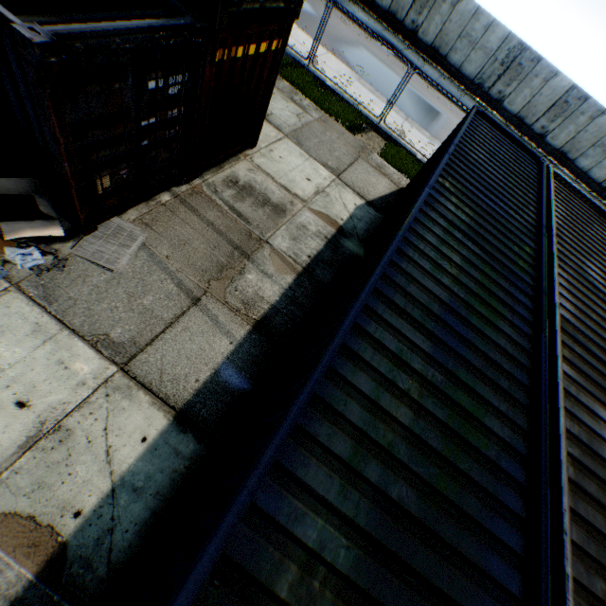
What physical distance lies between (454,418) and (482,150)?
23.2 ft

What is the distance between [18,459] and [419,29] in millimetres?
28177

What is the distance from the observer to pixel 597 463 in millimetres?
3529

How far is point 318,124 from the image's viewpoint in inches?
419

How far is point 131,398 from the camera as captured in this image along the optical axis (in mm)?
4508

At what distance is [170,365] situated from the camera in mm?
4949

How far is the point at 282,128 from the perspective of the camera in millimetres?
9625

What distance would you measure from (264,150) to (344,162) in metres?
2.85

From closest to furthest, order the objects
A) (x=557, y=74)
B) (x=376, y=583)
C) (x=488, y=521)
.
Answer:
1. (x=376, y=583)
2. (x=488, y=521)
3. (x=557, y=74)

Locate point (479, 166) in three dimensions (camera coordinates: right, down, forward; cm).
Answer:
(387, -300, 664)

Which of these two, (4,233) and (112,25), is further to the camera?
(4,233)

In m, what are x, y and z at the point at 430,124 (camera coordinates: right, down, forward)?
(6.55, -9.19, 15.59)

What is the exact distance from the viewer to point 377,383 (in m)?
2.86

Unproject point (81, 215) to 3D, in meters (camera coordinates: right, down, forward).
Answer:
(-3.69, -1.46, 5.05)

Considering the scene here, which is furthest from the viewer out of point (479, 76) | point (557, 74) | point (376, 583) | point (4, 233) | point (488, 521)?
point (479, 76)

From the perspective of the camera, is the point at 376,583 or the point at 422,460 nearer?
the point at 376,583

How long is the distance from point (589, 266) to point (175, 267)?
8461mm

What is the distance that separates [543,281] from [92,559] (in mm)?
7349

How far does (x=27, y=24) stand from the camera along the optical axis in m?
3.14

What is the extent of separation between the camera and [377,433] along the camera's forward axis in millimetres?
2588

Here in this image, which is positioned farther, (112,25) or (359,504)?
(112,25)

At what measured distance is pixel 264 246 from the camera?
6.96 m

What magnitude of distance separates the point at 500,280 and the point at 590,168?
24.1 metres
